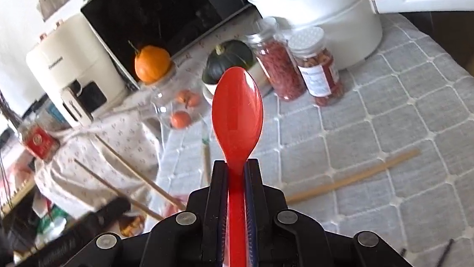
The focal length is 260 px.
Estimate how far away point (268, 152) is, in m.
0.400
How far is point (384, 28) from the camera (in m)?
0.462
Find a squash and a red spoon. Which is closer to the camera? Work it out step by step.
Squash: pixel (152, 60), depth ≈ 49.9 cm
Red spoon: pixel (236, 104), depth ≈ 12.4 cm
Depths: 12.4 < 49.9
Closer to the camera: red spoon
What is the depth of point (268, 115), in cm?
46.5
